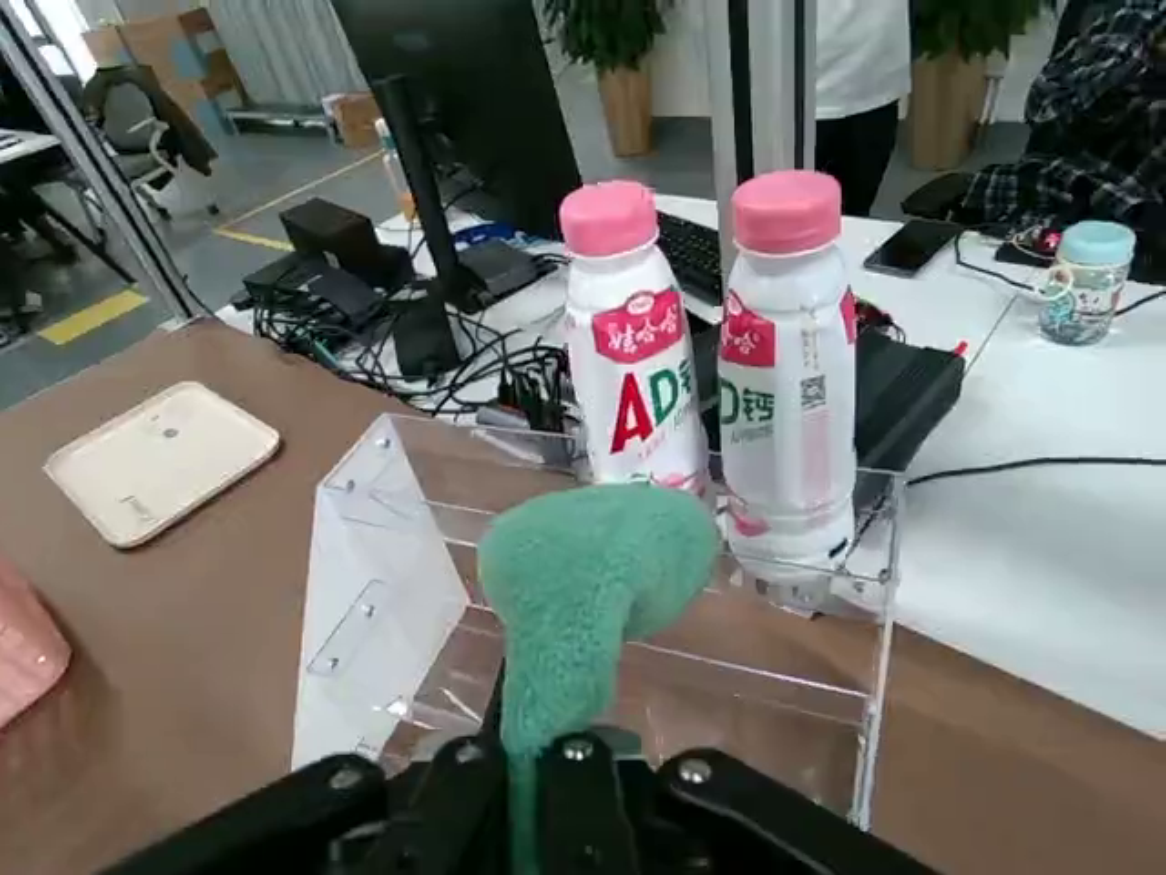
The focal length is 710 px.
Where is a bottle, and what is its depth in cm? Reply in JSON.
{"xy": [629, 345], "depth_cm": 30.6}
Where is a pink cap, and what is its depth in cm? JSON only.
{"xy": [787, 210], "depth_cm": 25.4}
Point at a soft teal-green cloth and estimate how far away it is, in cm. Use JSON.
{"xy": [593, 566], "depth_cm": 14.5}
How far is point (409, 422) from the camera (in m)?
0.502
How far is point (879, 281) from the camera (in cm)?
94.5
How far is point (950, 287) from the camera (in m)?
0.906
